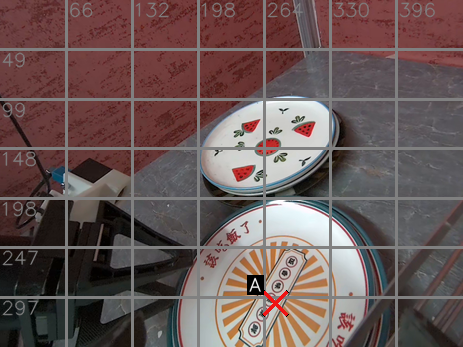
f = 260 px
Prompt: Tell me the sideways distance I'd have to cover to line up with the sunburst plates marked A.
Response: right by 9mm

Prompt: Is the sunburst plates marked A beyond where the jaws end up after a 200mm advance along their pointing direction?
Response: no

